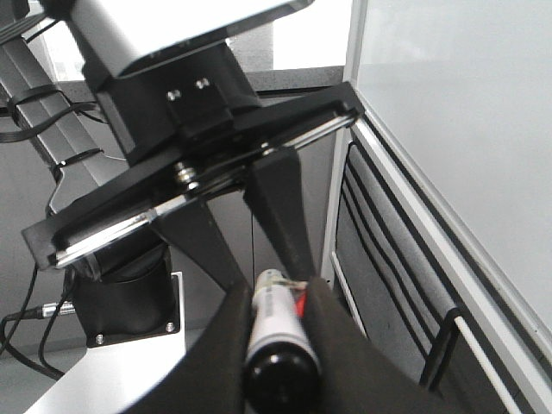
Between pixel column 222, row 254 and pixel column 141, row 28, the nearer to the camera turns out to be pixel column 141, row 28.
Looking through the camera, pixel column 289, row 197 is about 7.2in away.
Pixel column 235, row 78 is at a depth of 7.0in.
